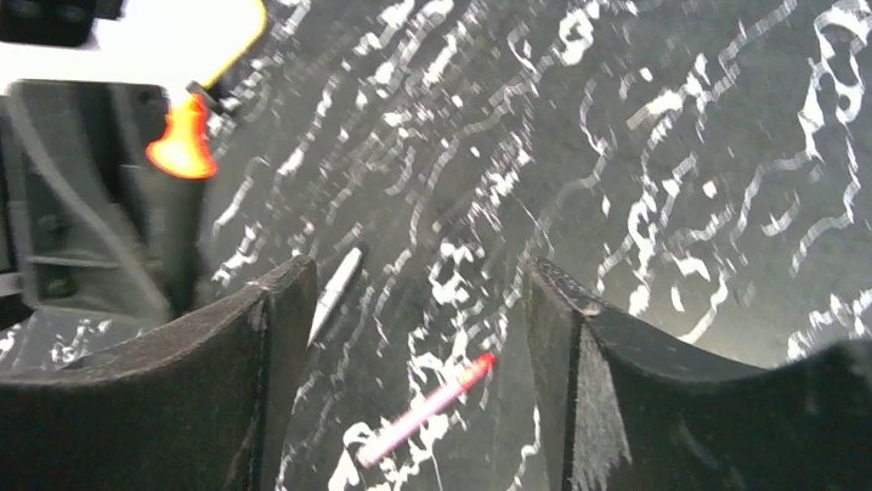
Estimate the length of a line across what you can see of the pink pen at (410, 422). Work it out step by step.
Physical span ≈ 11.1 cm
Edge pixels: (358, 462), (494, 358)
Span in pixels = sqrt((494 - 358)^2 + (462 - 358)^2) = 171 px
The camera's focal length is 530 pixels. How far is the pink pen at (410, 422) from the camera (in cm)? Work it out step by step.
Depth = focal length * physical span / span in pixels = 530 * 11.1 / 171 = 34.4 cm
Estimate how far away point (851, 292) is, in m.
0.260
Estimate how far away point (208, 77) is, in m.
0.503
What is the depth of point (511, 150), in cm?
36.9
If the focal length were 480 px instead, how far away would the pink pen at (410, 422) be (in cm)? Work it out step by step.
Depth = focal length * physical span / span in pixels = 480 * 11.1 / 171 = 31.2 cm
